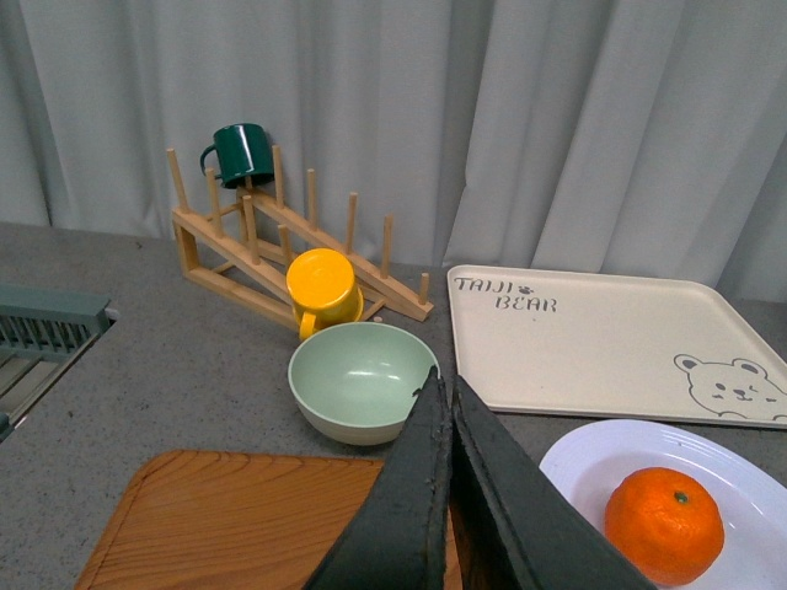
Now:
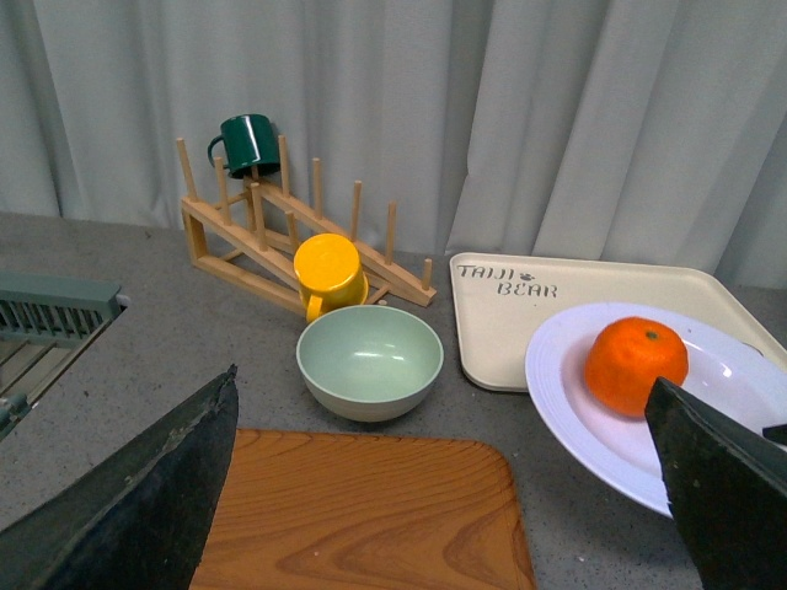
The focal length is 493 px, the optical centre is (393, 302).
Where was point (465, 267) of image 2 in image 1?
[463, 280]
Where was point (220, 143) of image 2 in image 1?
[213, 152]
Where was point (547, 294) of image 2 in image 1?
[547, 308]
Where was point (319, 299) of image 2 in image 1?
[312, 316]
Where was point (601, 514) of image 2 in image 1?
hidden
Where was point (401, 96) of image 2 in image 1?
[398, 106]
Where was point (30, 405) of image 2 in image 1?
[12, 425]
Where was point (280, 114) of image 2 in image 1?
[275, 123]
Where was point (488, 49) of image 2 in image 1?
[487, 59]
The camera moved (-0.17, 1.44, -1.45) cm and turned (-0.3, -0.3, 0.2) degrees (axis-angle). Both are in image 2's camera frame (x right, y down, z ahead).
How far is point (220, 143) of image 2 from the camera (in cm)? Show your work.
Same point in image 1: (213, 152)
Lens distortion: small
Corrected for the turn = (213, 152) rotated by (0.3, 0.3, -0.2) degrees = (215, 150)
Shift in y = 150 - 143 = 7 px, too small to triangulate
Estimated depth ≈ 68.8 cm
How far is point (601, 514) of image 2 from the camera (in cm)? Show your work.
Same point in image 1: hidden, so can't triangulate
Estimated depth ≈ 38.7 cm
